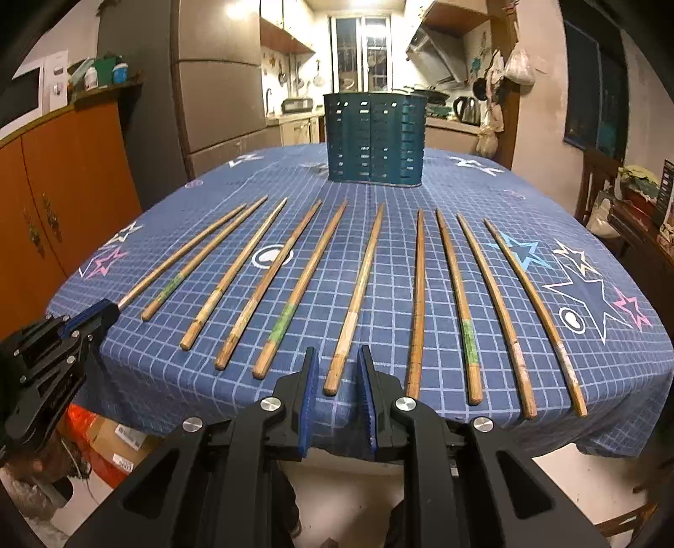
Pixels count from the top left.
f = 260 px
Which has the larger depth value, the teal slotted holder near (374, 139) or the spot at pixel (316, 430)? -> The teal slotted holder near (374, 139).
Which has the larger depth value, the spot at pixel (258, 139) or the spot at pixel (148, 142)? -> The spot at pixel (258, 139).
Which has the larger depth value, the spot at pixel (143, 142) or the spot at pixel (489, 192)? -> The spot at pixel (143, 142).
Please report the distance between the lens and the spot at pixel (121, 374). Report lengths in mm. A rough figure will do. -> Approx. 140 mm.
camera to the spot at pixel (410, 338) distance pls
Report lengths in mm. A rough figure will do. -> Approx. 142 mm.
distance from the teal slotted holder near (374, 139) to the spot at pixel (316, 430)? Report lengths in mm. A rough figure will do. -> Approx. 350 mm.
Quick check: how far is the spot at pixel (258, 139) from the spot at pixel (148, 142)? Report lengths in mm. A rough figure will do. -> Approx. 528 mm.
